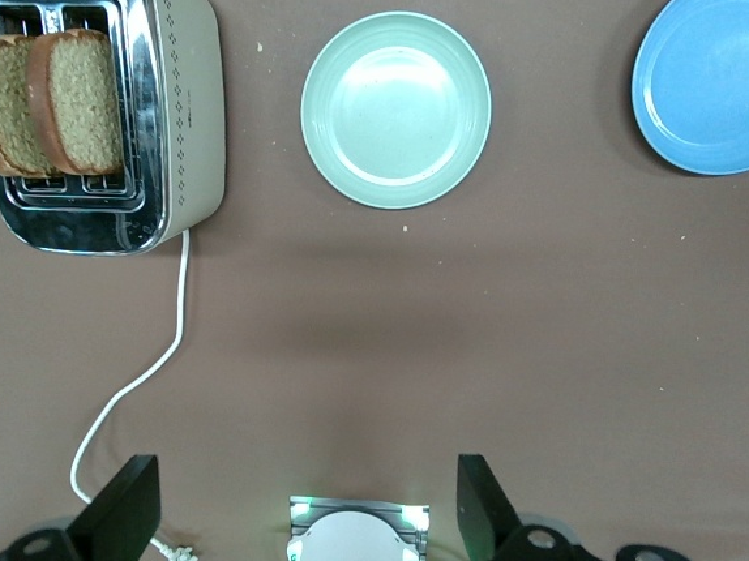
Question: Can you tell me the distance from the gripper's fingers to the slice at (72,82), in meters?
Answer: 0.344

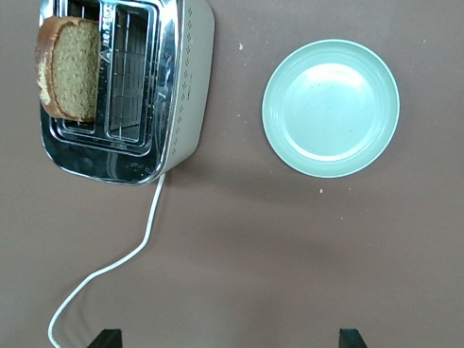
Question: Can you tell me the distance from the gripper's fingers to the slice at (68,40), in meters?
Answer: 0.344

